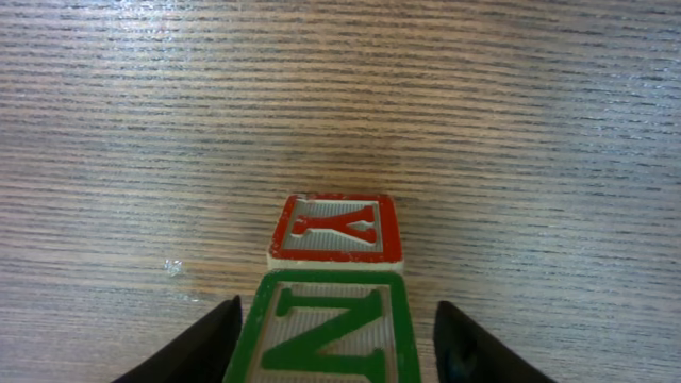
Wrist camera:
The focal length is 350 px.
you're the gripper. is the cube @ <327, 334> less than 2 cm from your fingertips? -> no
